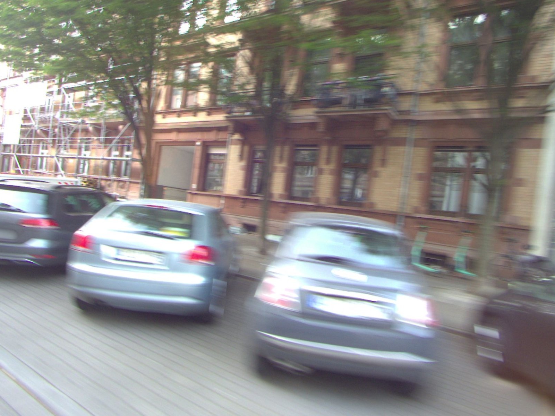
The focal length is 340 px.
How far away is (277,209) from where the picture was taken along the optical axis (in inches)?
526

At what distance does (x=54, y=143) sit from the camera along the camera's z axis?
2309cm

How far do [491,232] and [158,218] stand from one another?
20.4 feet

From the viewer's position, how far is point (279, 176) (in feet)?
44.0

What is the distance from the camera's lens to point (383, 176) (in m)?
11.3

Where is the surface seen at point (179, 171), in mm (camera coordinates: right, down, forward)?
(-5441, -1956, 19065)

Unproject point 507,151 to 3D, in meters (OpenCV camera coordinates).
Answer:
(4.42, -1.04, 6.68)

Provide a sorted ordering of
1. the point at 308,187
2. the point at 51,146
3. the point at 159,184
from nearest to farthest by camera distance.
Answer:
the point at 308,187 → the point at 159,184 → the point at 51,146

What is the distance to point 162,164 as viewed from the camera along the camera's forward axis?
18060mm

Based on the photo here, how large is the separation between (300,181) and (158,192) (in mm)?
7889

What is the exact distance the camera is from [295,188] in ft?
47.5

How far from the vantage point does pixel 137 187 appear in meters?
18.0

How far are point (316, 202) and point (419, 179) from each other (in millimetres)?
3528

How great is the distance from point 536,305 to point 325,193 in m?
9.19

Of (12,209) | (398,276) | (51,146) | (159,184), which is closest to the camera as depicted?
(398,276)

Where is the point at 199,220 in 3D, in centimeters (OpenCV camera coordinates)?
(-94, 15, 412)

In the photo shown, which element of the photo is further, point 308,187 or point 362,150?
point 308,187

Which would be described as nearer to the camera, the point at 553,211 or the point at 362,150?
the point at 553,211

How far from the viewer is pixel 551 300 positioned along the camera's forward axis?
10.4ft

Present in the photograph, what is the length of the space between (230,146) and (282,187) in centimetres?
318

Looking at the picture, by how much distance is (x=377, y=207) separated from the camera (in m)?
11.4

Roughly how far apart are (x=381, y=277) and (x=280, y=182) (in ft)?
34.8

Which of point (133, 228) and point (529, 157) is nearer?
point (133, 228)
